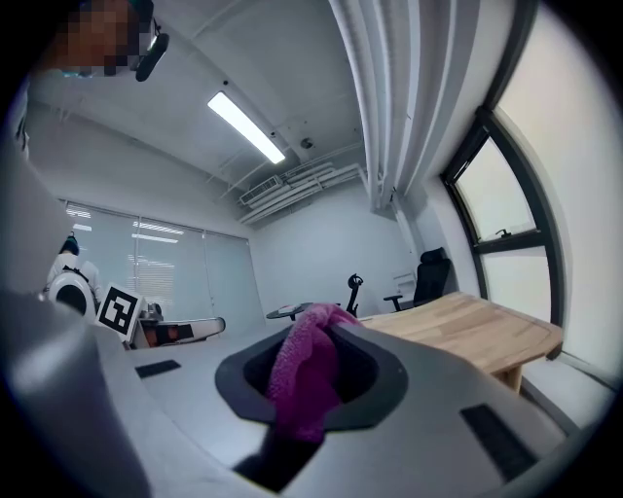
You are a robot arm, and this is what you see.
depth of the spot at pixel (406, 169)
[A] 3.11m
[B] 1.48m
[B]

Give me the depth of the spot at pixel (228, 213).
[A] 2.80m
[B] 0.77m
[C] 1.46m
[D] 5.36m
[A]

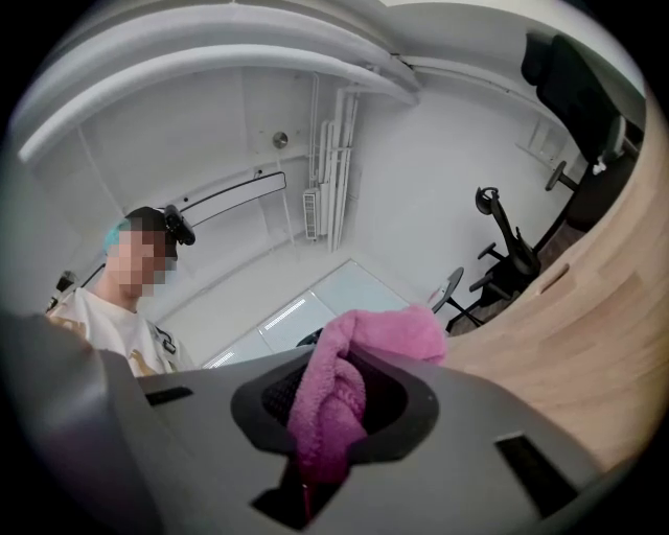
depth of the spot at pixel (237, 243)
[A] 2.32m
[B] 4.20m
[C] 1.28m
[A]

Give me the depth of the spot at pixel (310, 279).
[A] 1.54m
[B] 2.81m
[B]

